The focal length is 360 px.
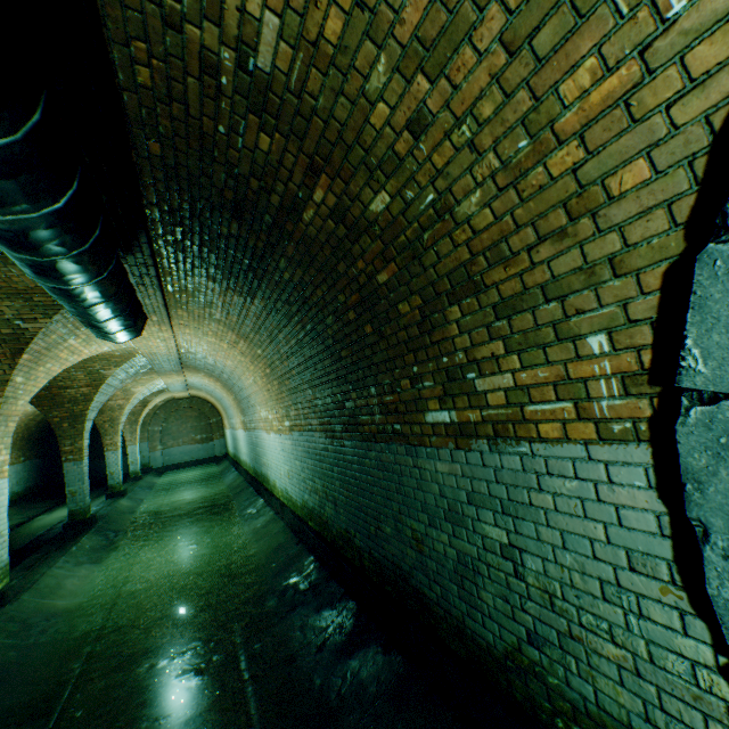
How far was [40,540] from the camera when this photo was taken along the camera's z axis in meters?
10.7

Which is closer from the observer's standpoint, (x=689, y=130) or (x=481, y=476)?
(x=689, y=130)

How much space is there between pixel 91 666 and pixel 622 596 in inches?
236

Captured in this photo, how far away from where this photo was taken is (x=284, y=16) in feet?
5.59

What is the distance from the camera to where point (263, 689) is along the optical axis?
3.49 m

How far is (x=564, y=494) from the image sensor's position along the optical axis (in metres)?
1.79

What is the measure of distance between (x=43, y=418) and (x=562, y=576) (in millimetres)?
24465

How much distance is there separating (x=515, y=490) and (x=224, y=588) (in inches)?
222

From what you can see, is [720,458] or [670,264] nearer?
[720,458]

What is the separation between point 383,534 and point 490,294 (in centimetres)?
281

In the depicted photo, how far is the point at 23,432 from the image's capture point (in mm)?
17641

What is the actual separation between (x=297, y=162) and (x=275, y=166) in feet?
0.77

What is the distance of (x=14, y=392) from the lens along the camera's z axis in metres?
5.97

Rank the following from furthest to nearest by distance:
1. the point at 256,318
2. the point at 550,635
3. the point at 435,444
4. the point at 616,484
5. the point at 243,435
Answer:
1. the point at 243,435
2. the point at 256,318
3. the point at 435,444
4. the point at 550,635
5. the point at 616,484

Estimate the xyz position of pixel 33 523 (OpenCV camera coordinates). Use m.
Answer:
(-12.94, 6.21, 14.25)

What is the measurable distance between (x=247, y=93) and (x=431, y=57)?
1.18 metres

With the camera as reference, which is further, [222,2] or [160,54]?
[160,54]

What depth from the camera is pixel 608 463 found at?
1.58 m

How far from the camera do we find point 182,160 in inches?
111

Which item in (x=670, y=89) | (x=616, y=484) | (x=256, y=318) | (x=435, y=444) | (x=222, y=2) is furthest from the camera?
(x=256, y=318)

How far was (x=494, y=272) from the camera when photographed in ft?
6.24

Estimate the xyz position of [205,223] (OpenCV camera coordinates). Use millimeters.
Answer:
(-1585, -1403, 3635)

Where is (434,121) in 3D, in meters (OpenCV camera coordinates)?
(0.33, -1.15, 1.72)
